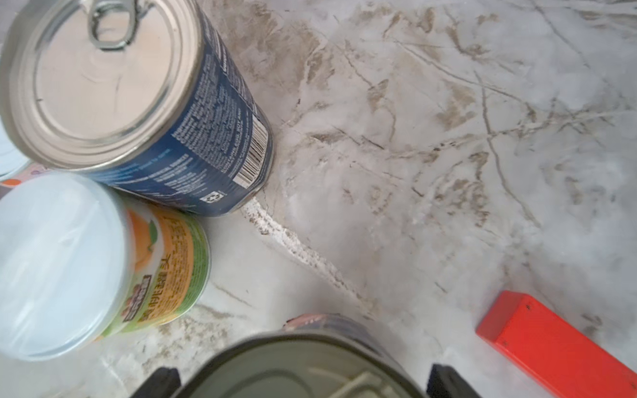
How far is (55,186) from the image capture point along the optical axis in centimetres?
13.8

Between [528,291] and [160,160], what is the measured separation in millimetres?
201

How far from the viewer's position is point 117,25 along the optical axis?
128 mm

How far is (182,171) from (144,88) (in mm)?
33

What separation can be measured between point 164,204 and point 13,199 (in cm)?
6.3

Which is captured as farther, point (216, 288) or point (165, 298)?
point (216, 288)

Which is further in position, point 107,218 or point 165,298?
point 165,298

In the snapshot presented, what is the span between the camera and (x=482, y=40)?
8.66 inches

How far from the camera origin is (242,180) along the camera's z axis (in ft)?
0.613

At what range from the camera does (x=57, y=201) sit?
0.448 feet

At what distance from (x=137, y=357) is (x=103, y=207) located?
0.401ft

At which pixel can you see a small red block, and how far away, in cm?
(562, 361), 15.5 cm

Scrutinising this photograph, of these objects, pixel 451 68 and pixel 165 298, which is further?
pixel 451 68

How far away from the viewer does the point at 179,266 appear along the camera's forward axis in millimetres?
180

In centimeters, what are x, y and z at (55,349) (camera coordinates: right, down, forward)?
(-10.9, 5.8, 13.1)

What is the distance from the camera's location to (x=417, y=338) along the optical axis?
191 mm

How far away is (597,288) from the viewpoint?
185 mm

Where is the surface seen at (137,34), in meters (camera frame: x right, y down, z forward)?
(-0.071, -0.060, 0.125)
